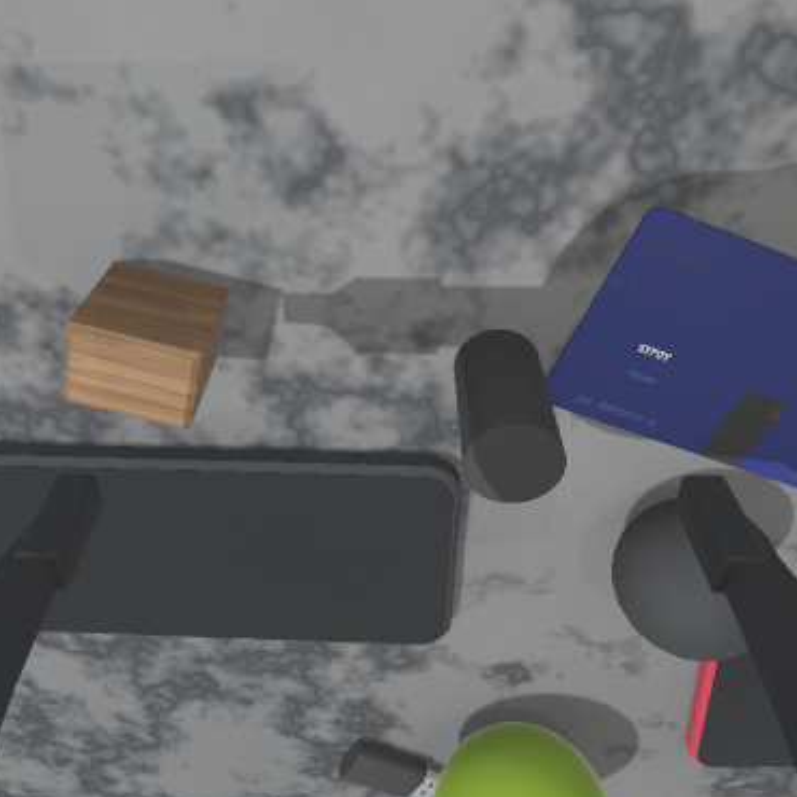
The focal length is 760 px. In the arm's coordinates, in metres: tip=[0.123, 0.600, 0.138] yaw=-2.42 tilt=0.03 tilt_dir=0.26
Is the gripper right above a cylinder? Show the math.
Cylinder: at (507, 418)
Spot straight below the gripper: (393, 304)
Error right in the image: about 0.023 m
Error up in the image: about -0.006 m
Image right, in the arm's axes = (cos(yaw), sin(yaw)) = (cos(-2.42), sin(-2.42)) = (-0.751, -0.661)
Image up, in the arm's axes = (-sin(yaw), cos(yaw)) = (0.661, -0.751)
Move = error right * image right + error up * image up = 0.023 * (-0.751, -0.661) + (-0.006) * (0.661, -0.751) = (-0.021, -0.011) m
Target = tip + move = (0.123, 0.600) + (-0.021, -0.011) = (0.102, 0.589) m
Length of the move = sqrt((-0.021)^2 + (-0.011)^2) = 0.024 m
Lined up (within 0.02 m)? 0.024 >= 0.02, so no
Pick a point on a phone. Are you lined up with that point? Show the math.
Phone: at (220, 537)
Spot straight below the gripper: (393, 304)
Error right in the image: about -0.046 m
Error up in the image: about -0.067 m
Image right, in the arm's axes = (cos(yaw), sin(yaw)) = (cos(-2.42), sin(-2.42)) = (-0.751, -0.661)
Image up, in the arm's axes = (-sin(yaw), cos(yaw)) = (0.661, -0.751)
Move = error right * image right + error up * image up = -0.046 * (-0.751, -0.661) + (-0.067) * (0.661, -0.751) = (-0.010, 0.081) m
Target = tip + move = (0.123, 0.600) + (-0.010, 0.081) = (0.113, 0.681) m
Length of the move = sqrt((-0.010)^2 + 0.081^2) = 0.082 m
Lined up (within 0.02 m)? 0.082 >= 0.02, so no
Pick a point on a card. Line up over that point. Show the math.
Card: at (750, 354)
Spot straight below the gripper: (393, 304)
Error right in the image: about 0.084 m
Error up in the image: about -0.011 m
Image right, in the arm's axes = (cos(yaw), sin(yaw)) = (cos(-2.42), sin(-2.42)) = (-0.751, -0.661)
Image up, in the arm's axes = (-sin(yaw), cos(yaw)) = (0.661, -0.751)
Move = error right * image right + error up * image up = 0.084 * (-0.751, -0.661) + (-0.011) * (0.661, -0.751) = (-0.070, -0.047) m
Target = tip + move = (0.123, 0.600) + (-0.070, -0.047) = (0.053, 0.553) m
Length of the move = sqrt((-0.070)^2 + (-0.047)^2) = 0.084 m
Already lined up (within 0.02 m)? 0.084 >= 0.02, so no
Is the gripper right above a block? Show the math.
Block: at (145, 345)
Spot straight below the gripper: (393, 304)
Error right in the image: about -0.048 m
Error up in the image: about 0.006 m, after correcting for the viewing angle (in raw pixels, the point is below the landing spot)
Image right, in the arm's axes = (cos(yaw), sin(yaw)) = (cos(-2.42), sin(-2.42)) = (-0.751, -0.661)
Image up, in the arm's axes = (-sin(yaw), cos(yaw)) = (0.661, -0.751)
Move = error right * image right + error up * image up = -0.048 * (-0.751, -0.661) + 0.006 * (0.661, -0.751) = (0.040, 0.027) m
Target = tip + move = (0.123, 0.600) + (0.040, 0.027) = (0.163, 0.627) m
Length of the move = sqrt(0.040^2 + 0.027^2) = 0.048 m
Lined up (within 0.02 m)? 0.048 >= 0.02, so no
